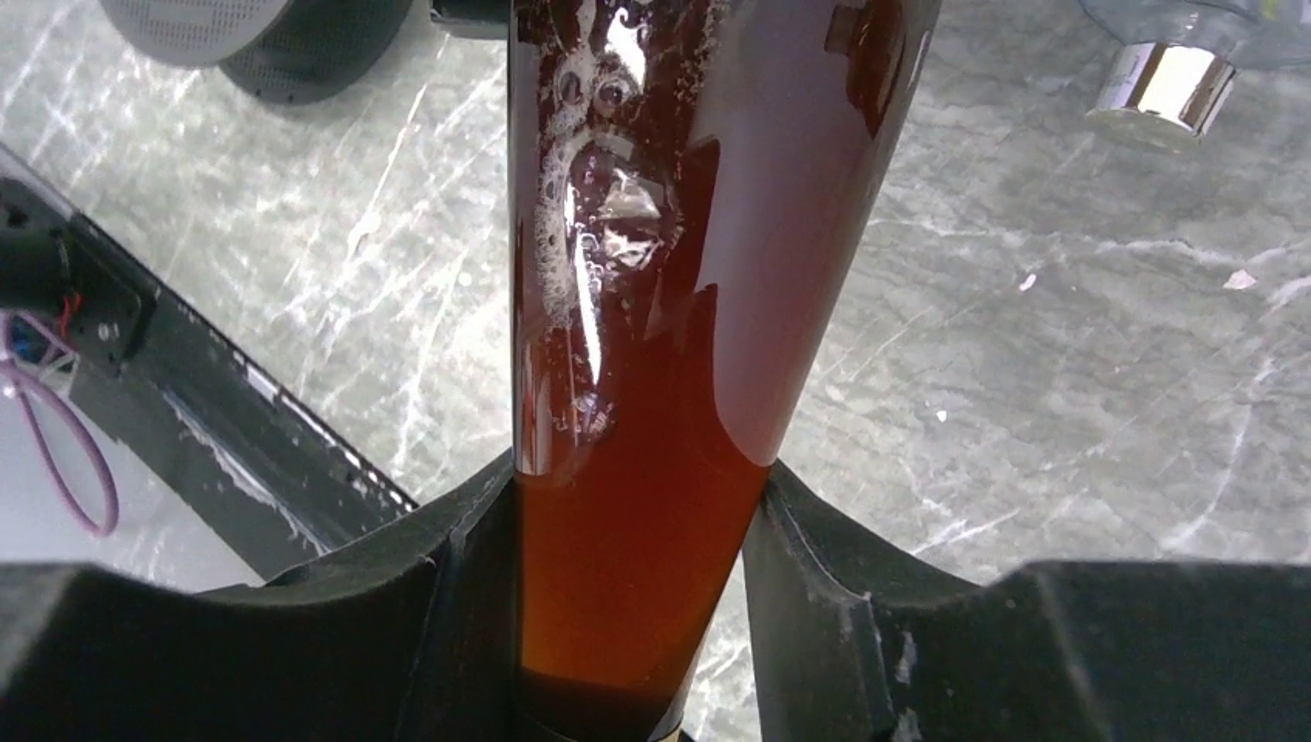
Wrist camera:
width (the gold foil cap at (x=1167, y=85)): 3.2 cm
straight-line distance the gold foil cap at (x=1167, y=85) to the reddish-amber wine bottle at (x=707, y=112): 19.7 cm
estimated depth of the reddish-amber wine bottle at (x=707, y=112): 7.8 cm
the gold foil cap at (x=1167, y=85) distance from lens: 19.9 cm
